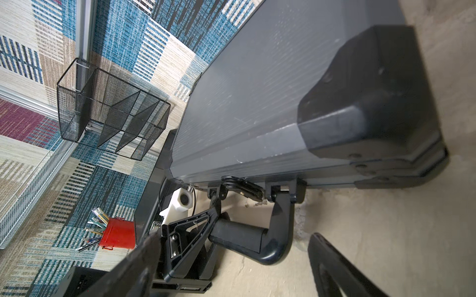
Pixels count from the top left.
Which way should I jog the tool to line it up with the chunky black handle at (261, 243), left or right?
It's right for the chunky black handle at (261, 243).

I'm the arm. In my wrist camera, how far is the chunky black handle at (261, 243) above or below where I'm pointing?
Moving 0.043 metres down aligns it.

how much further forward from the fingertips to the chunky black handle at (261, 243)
0.030 metres.

